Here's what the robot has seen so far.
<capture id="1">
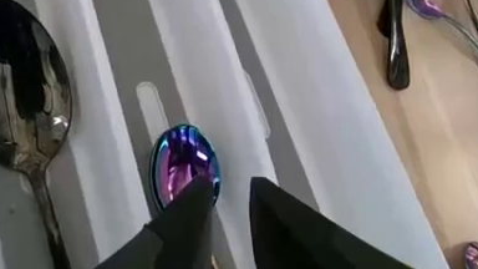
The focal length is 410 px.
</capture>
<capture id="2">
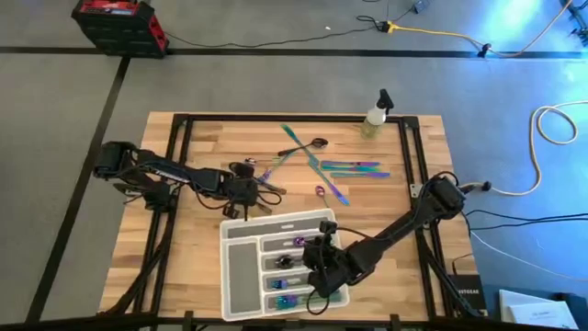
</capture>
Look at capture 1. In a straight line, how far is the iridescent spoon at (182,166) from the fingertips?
Approximately 6.0 cm.

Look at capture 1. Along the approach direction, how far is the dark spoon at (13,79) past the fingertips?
Approximately 5.4 cm.

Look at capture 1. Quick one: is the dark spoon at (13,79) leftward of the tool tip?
Yes.

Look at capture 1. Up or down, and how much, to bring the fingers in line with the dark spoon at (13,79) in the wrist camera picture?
Up: 1.9 cm.

